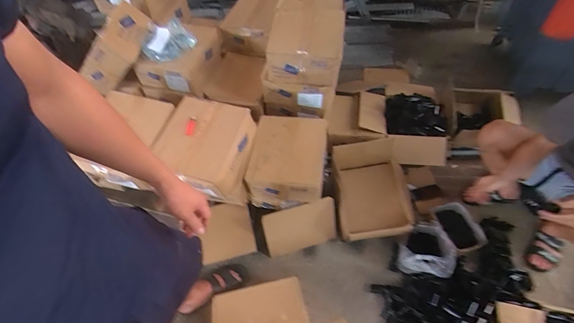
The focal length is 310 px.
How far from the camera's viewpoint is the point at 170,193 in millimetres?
573

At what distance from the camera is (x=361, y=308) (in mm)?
1223

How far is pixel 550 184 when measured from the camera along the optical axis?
4.596 feet

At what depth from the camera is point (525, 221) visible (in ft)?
4.869

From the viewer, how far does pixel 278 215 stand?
124.1 cm

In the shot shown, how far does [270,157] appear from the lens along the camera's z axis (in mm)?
1179

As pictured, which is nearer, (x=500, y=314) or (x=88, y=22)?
(x=500, y=314)

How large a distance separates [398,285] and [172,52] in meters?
1.392

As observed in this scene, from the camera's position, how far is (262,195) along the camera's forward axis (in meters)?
1.241

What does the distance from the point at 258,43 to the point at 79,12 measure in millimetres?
1366

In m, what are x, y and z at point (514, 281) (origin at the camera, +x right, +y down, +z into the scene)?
(0.965, 0.510, 1.297)

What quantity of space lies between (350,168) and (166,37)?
3.374 feet

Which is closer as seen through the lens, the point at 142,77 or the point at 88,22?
the point at 142,77

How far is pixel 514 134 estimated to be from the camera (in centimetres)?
140.6

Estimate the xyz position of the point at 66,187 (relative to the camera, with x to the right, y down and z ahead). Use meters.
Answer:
(-0.213, 0.025, 0.296)

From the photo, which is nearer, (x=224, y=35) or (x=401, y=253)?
(x=401, y=253)

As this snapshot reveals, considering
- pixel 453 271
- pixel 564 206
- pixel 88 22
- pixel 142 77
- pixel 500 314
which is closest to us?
pixel 564 206

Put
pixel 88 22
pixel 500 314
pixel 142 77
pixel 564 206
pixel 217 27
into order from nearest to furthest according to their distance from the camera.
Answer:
pixel 564 206, pixel 500 314, pixel 142 77, pixel 217 27, pixel 88 22

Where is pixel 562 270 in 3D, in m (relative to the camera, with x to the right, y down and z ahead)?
(1.269, 0.500, 1.409)

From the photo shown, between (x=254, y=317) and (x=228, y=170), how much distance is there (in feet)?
1.725

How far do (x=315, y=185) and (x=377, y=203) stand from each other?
0.457 metres

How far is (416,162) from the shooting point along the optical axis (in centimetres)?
149.3

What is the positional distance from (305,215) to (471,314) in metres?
0.679
